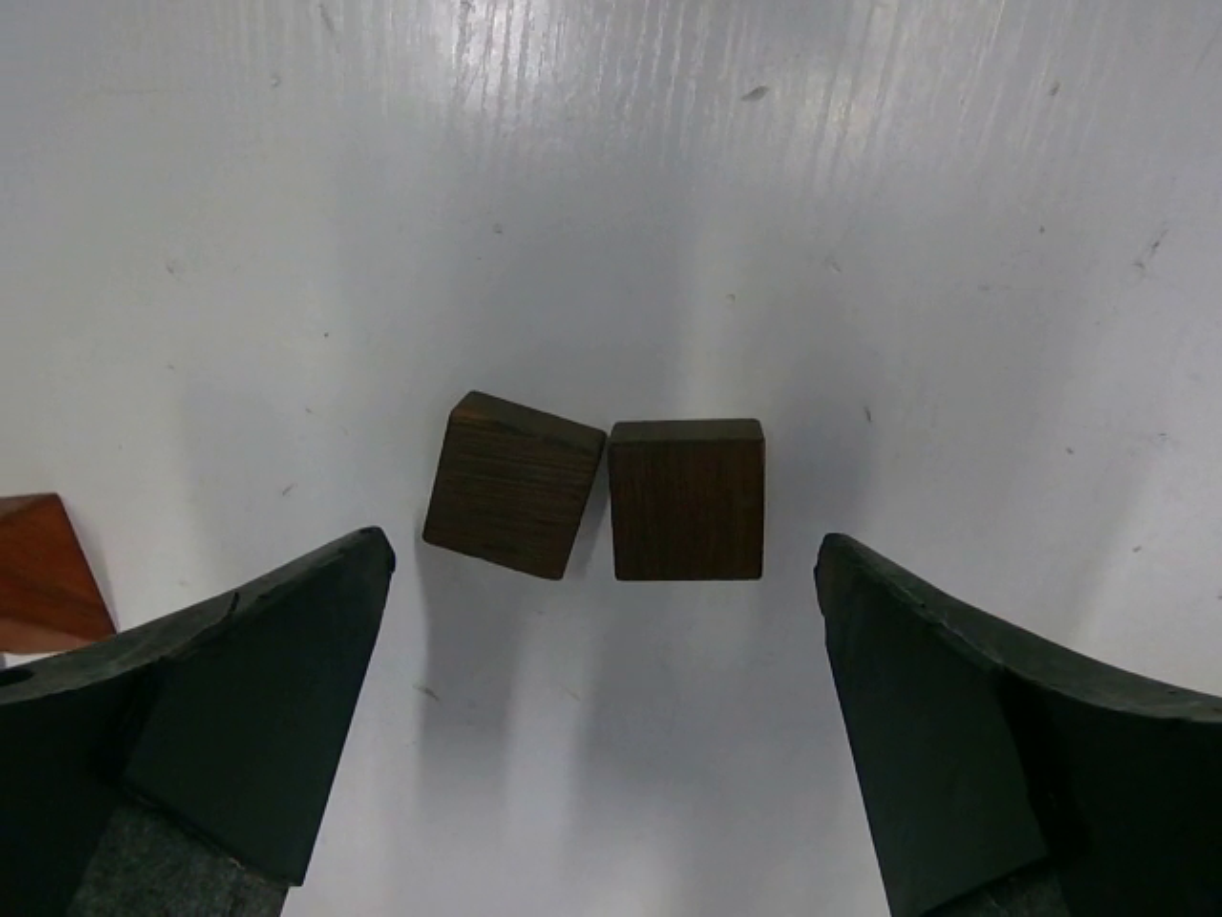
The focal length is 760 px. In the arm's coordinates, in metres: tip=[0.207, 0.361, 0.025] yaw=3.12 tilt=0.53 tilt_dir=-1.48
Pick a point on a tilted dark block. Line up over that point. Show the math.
Tilted dark block: at (512, 486)
Going straight down, the gripper lands at: (599, 547)
Gap right in the picture: about -0.017 m
Gap up in the picture: about 0.013 m
Picture right, in the arm's axes = (cos(yaw), sin(yaw)) = (cos(3.12), sin(3.12)) = (-1.000, 0.022)
Picture up, in the arm's axes = (-sin(yaw), cos(yaw)) = (-0.022, -1.000)
Move = gap right * picture right + gap up * picture up = -0.017 * (-1.000, 0.022) + 0.013 * (-0.022, -1.000) = (0.017, -0.013) m
New position = tip + move = (0.207, 0.361) + (0.017, -0.013) = (0.224, 0.348) m
Length of the move = sqrt(0.017^2 + (-0.013)^2) = 0.021 m
Lined up before the move (within 0.02 m)? 0.021 >= 0.02, so no
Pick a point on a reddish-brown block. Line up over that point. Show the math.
Reddish-brown block: at (39, 574)
Going straight down, the gripper lands at: (599, 547)
Gap right in the picture: about -0.129 m
Gap up in the picture: about -0.015 m
Picture right, in the arm's axes = (cos(yaw), sin(yaw)) = (cos(3.12), sin(3.12)) = (-1.000, 0.022)
Picture up, in the arm's axes = (-sin(yaw), cos(yaw)) = (-0.022, -1.000)
Move = gap right * picture right + gap up * picture up = -0.129 * (-1.000, 0.022) + (-0.015) * (-0.022, -1.000) = (0.129, 0.012) m
New position = tip + move = (0.207, 0.361) + (0.129, 0.012) = (0.336, 0.373) m
Length of the move = sqrt(0.129^2 + 0.012^2) = 0.130 m
Lined up before the move (within 0.02 m)? 0.130 >= 0.02, so no
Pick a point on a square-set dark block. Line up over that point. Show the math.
Square-set dark block: at (688, 501)
Going straight down, the gripper lands at: (599, 547)
Gap right in the picture: about 0.017 m
Gap up in the picture: about 0.011 m
Picture right, in the arm's axes = (cos(yaw), sin(yaw)) = (cos(3.12), sin(3.12)) = (-1.000, 0.022)
Picture up, in the arm's axes = (-sin(yaw), cos(yaw)) = (-0.022, -1.000)
Move = gap right * picture right + gap up * picture up = 0.017 * (-1.000, 0.022) + 0.011 * (-0.022, -1.000) = (-0.017, -0.011) m
New position = tip + move = (0.207, 0.361) + (-0.017, -0.011) = (0.190, 0.350) m
Length of the move = sqrt((-0.017)^2 + (-0.011)^2) = 0.02025 m
Lined up before the move (within 0.02 m)? 0.02025 >= 0.02, so no
